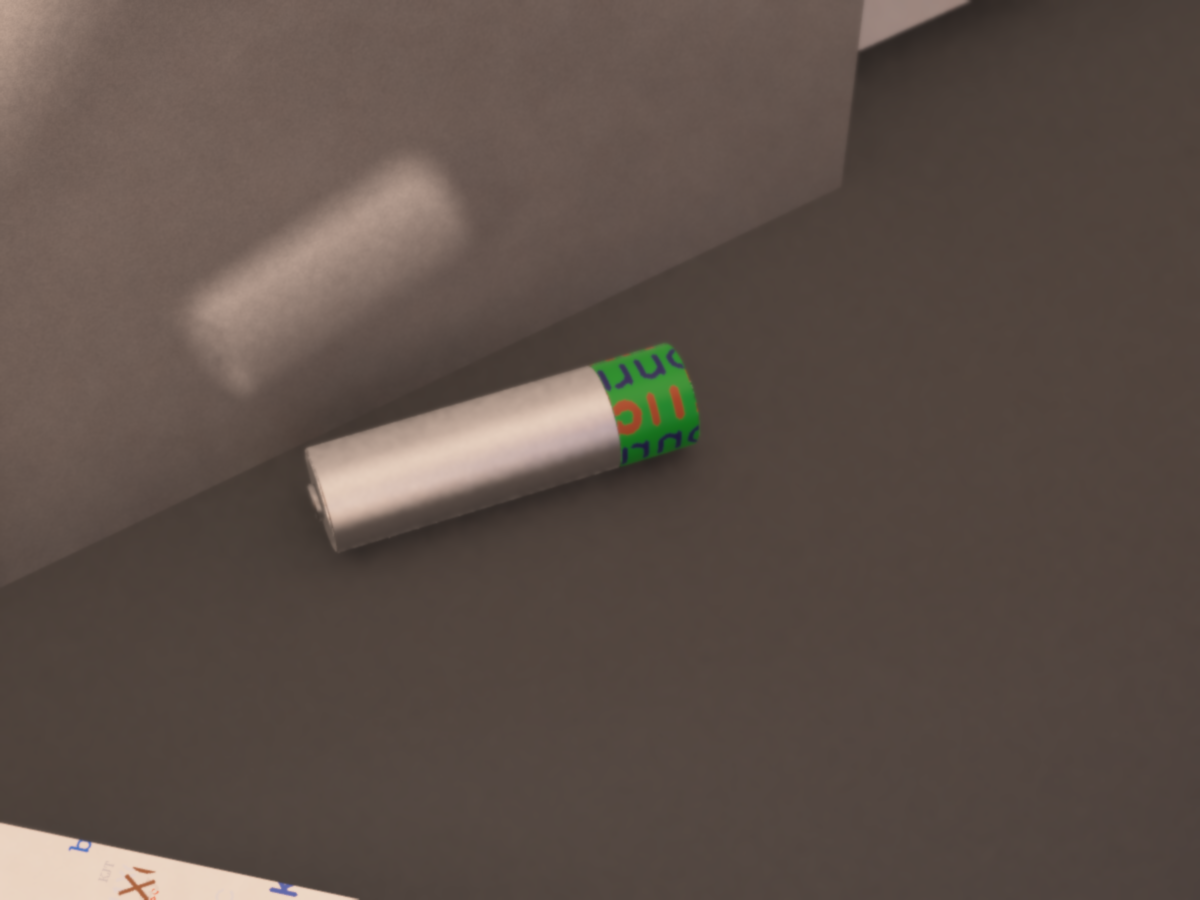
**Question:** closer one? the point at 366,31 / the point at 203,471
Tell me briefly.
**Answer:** The point at 366,31, I think.

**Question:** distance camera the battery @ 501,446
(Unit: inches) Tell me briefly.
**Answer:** Maybe 12.6 inches.

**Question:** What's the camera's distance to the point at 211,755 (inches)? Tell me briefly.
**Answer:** Estimated at 11.9 inches.

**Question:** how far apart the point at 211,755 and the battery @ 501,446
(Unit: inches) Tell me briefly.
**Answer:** Estimated: 2.7 inches.

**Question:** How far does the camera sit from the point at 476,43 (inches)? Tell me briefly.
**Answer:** 11.7 inches or so.

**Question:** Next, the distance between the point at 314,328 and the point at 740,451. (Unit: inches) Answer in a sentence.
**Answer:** That's roughly 3.0 inches.

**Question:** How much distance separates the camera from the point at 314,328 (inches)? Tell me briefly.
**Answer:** Estimated at 12.6 inches.

